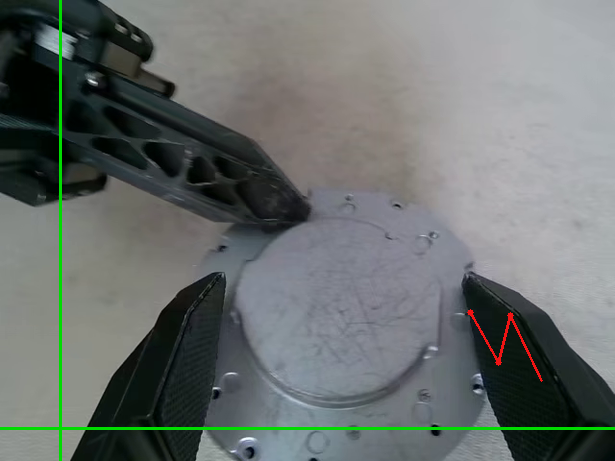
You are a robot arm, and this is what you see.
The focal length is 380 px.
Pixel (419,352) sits 0.09 m from the camera.
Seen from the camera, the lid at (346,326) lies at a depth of 0.09 m.
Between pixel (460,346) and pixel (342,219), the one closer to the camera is pixel (460,346).
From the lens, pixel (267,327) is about 0.10 m away.
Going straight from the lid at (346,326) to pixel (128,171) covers 0.07 m.
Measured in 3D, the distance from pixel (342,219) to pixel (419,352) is 0.04 m.
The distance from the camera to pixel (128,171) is 0.11 m.
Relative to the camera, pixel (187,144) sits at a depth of 0.10 m.
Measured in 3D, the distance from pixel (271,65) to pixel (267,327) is 0.17 m.
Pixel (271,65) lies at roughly 0.21 m from the camera.
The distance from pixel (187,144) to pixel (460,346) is 0.09 m.
